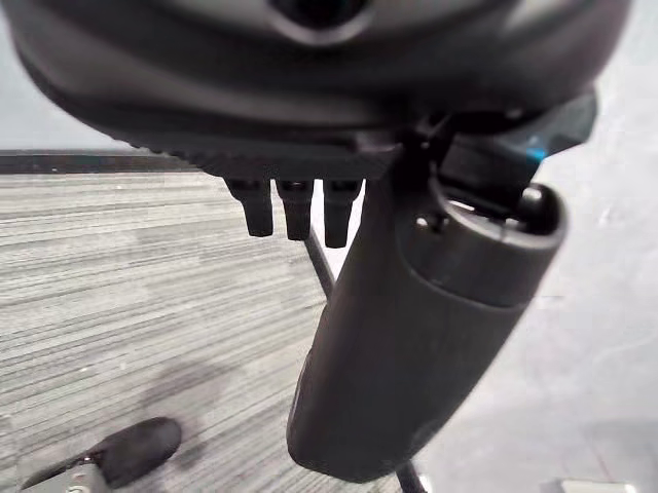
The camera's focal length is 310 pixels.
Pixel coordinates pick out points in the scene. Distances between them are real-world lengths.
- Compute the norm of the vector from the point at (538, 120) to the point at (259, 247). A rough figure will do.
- My estimate is 75 centimeters.
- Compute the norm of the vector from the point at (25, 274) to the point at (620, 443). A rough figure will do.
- My estimate is 94 centimeters.
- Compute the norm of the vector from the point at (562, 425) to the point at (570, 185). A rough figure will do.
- My estimate is 34 centimeters.
